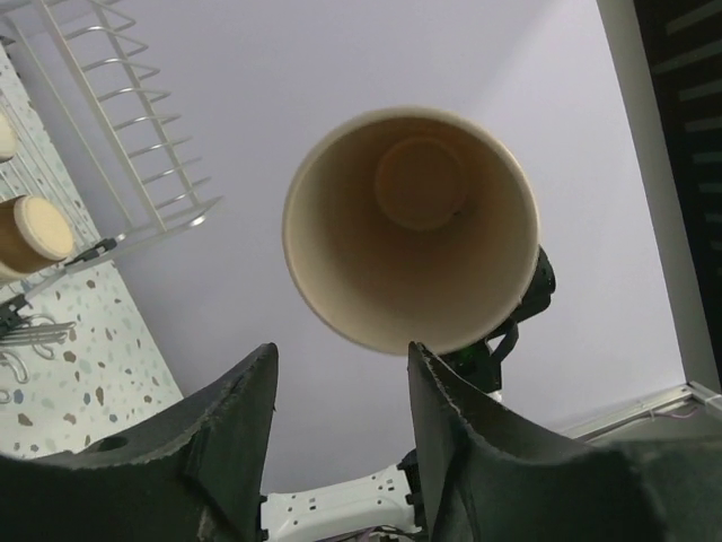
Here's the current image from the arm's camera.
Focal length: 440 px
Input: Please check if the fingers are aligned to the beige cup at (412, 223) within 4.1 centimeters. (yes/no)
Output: no
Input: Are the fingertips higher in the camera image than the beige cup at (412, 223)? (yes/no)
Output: no
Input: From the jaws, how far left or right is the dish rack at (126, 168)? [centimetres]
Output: left by 24.3 centimeters
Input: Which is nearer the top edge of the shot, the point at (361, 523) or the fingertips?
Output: the fingertips
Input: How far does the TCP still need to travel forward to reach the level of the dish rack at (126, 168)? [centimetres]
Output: approximately 30.9 centimeters
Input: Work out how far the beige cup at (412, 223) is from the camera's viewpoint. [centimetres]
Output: approximately 25.0 centimeters
